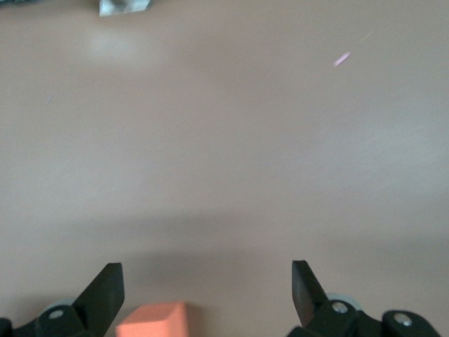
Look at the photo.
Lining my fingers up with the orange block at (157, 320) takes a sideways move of 7.4 cm to the left.
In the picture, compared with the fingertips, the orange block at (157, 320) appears lower.
